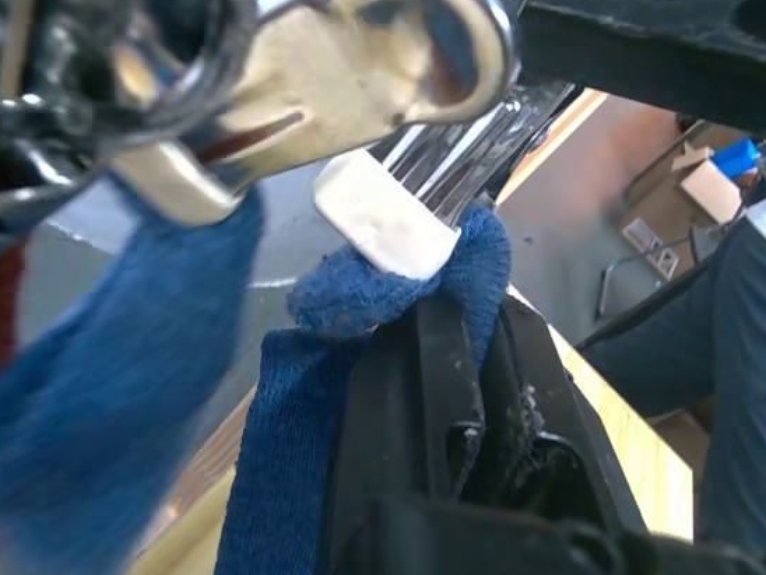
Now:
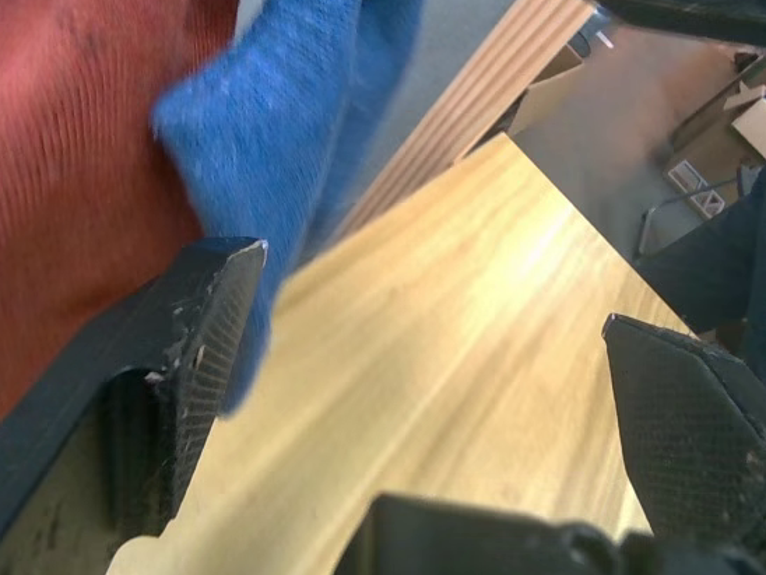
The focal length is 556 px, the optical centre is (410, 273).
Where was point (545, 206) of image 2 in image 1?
hidden
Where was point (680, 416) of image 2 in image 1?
on the gripper
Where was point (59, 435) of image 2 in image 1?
on the gripper
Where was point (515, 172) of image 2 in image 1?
hidden
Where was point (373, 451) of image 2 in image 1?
out of view
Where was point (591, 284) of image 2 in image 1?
hidden
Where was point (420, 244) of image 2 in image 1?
hidden
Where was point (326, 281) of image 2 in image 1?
hidden
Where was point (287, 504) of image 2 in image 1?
out of view
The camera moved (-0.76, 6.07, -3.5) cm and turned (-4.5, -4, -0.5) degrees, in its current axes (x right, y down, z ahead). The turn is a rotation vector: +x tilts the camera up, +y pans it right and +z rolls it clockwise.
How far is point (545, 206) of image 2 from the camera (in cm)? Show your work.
Match in image 1: hidden, so can't triangulate
Depth by eye: about 44.7 cm
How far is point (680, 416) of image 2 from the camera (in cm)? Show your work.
Match in image 1: it moves with the camera, so can't triangulate
Depth by eye: about 7.8 cm
